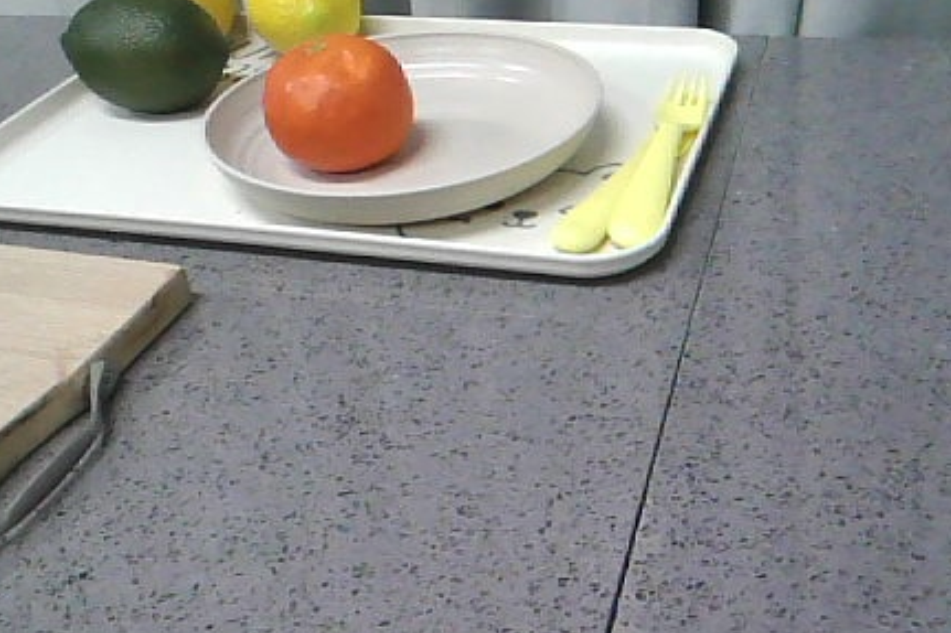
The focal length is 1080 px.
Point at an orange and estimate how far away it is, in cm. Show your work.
Location: (336, 102)
Edge pixels: (263, 102), (413, 102)
Size in pixels = 413 - 263 = 150 px
Physical size ≈ 7.0 cm
Distance from the camera = focal length · physical size / size in pixels = 1080 · 7.0 / 150 = 50.4 cm
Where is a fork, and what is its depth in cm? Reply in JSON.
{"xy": [636, 219], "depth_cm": 47.3}
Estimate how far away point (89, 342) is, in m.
0.415
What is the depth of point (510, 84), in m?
0.612
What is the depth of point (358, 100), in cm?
50.5
